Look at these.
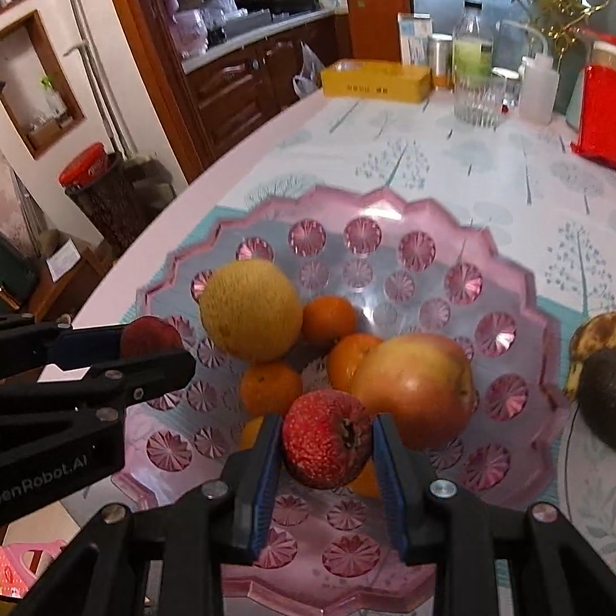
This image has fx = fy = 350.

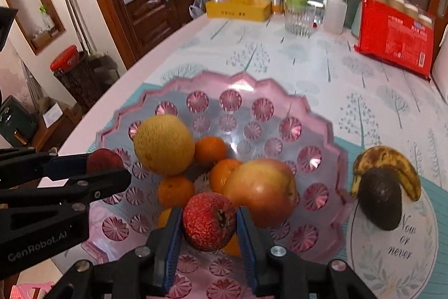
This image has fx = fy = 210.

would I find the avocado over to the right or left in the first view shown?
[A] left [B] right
[B]
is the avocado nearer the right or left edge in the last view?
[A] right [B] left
[A]
